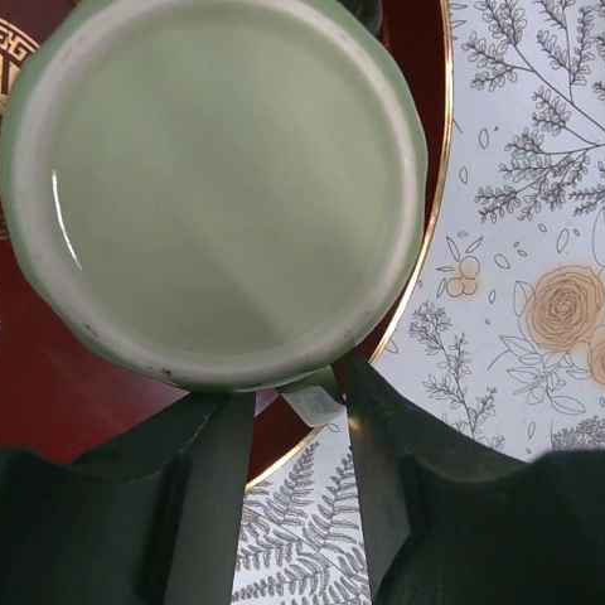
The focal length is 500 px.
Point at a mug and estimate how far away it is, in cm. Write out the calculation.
Location: (211, 164)
Edges: (3, 123), (420, 239)
Span in pixels = √((420 − 3)² + (239 − 123)²) = 433 px
Real span ≈ 8.1 cm
Depth = focal length × real span / span in pixels = 500 × 8.1 / 433 = 9.4 cm
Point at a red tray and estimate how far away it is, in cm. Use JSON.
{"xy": [38, 391], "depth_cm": 18.3}
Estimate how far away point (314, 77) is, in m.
0.092
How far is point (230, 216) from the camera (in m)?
0.095
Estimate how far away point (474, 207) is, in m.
0.194
